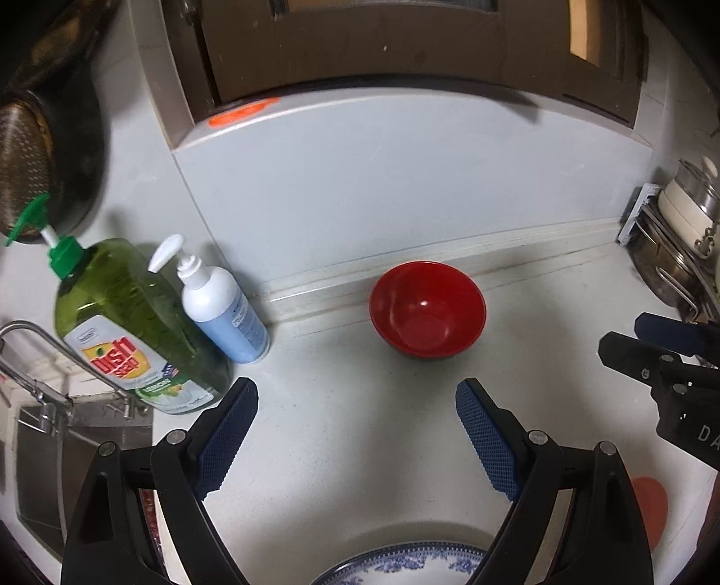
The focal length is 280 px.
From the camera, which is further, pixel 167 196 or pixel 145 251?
pixel 145 251

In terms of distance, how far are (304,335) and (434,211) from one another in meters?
0.214

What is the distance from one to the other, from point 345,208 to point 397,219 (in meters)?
0.061

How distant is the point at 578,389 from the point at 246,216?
0.423 meters

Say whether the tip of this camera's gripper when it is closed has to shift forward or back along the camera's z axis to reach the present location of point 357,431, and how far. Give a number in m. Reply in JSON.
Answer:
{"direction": "forward", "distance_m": 0.132}

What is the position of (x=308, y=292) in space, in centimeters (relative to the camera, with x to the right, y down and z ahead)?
(-5.7, -1.6, 32.5)

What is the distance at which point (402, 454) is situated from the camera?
243mm

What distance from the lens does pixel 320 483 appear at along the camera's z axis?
23.1cm

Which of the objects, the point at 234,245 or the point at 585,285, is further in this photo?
the point at 585,285

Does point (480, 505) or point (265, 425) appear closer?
point (480, 505)

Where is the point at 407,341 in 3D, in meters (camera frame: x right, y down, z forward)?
(0.057, 0.040, 0.306)

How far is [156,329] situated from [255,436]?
15.6 cm

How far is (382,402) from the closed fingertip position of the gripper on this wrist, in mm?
165

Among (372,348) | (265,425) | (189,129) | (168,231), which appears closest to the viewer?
(189,129)

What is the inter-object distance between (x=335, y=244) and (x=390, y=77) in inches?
7.33

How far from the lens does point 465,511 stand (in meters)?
0.197

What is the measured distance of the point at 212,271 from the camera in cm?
23.0

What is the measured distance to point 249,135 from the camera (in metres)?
0.181

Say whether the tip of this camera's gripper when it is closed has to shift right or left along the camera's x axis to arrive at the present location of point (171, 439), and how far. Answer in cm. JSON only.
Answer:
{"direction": "left", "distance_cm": 5.7}

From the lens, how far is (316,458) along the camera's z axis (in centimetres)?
24.8

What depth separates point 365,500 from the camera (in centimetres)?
21.8

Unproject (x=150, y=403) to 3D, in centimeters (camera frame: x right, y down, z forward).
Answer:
(-23.0, 10.9, 23.2)

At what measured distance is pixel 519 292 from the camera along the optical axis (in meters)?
0.345

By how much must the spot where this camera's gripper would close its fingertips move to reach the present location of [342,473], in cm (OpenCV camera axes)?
(-1.4, 13.0, 10.6)

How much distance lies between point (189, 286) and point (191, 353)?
2.64 inches

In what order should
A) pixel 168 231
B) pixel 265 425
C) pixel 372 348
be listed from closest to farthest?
1. pixel 168 231
2. pixel 265 425
3. pixel 372 348

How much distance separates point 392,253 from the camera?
0.324m
